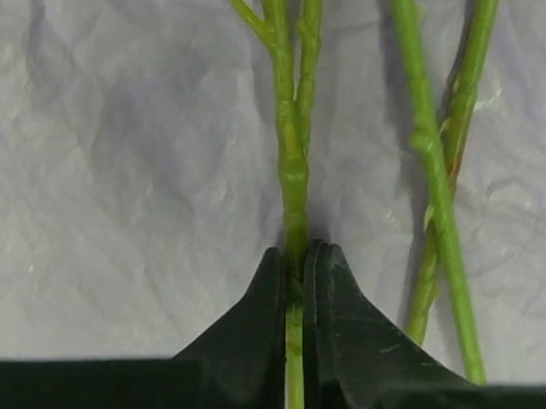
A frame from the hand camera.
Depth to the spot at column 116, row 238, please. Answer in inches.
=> roughly 5.9 inches
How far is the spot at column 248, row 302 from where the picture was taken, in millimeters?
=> roughly 106 millimeters
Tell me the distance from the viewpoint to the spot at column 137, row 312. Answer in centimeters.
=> roughly 15.8 centimeters
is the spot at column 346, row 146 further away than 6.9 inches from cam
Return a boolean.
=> false
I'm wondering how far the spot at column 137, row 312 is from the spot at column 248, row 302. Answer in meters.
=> roughly 0.061 meters
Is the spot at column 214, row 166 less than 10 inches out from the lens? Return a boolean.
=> true
